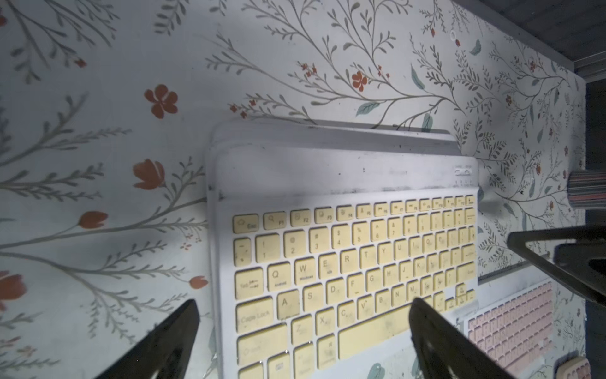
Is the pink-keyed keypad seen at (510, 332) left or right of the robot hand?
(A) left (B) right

(B) right

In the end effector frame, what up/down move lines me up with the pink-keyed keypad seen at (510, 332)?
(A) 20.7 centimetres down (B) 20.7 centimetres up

(A) 20.7 centimetres down

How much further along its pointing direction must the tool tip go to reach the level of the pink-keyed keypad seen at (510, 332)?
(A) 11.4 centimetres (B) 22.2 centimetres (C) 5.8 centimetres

(A) 11.4 centimetres

